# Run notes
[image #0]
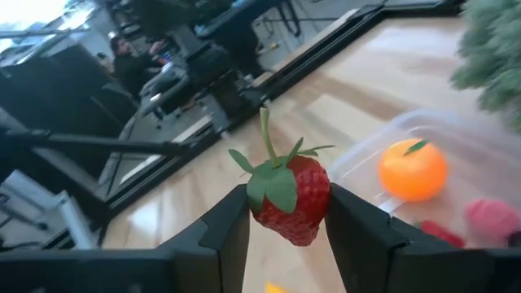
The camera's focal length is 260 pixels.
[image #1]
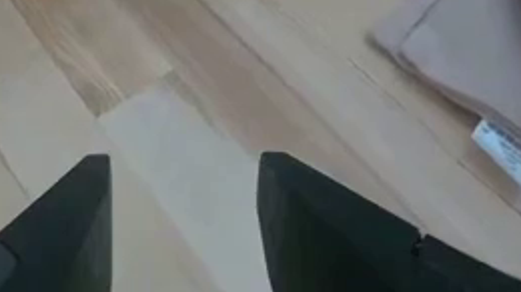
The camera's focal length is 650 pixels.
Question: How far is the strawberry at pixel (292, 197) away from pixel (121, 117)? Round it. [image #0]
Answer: 498 cm

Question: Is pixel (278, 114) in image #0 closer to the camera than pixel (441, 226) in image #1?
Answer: no

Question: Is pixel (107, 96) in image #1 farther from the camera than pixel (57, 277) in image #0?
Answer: yes

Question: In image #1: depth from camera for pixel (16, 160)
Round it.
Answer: 28 cm

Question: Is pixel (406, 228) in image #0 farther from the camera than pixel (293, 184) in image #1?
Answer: no

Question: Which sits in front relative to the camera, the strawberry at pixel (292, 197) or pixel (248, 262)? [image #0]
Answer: the strawberry at pixel (292, 197)

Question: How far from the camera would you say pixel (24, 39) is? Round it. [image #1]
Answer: 31 cm

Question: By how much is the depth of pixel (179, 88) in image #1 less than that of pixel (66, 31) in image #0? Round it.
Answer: 360 cm

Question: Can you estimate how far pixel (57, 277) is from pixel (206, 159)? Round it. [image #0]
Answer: 49 cm

